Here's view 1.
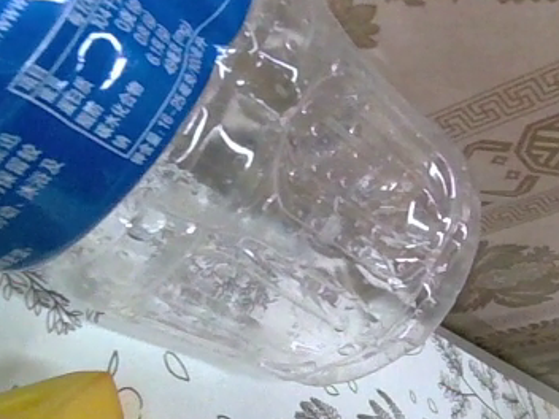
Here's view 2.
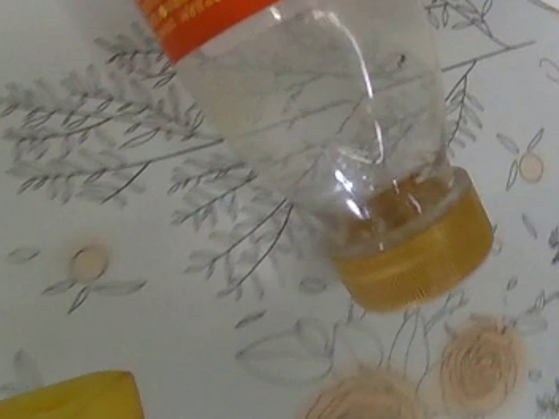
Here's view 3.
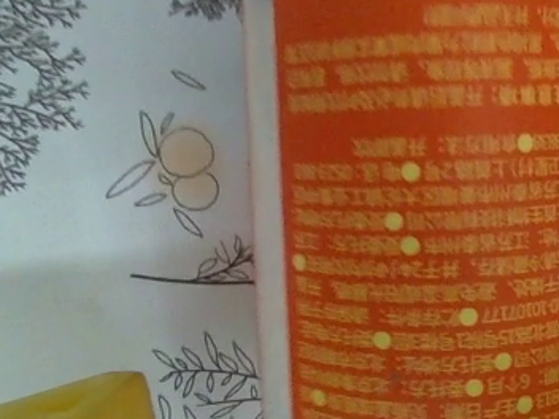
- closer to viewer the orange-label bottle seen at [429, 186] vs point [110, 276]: The orange-label bottle seen at [429, 186]
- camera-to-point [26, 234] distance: 12 cm
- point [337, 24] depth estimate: 8 cm
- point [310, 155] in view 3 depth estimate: 8 cm
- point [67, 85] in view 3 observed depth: 12 cm
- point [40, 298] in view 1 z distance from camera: 12 cm
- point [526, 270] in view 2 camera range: 19 cm
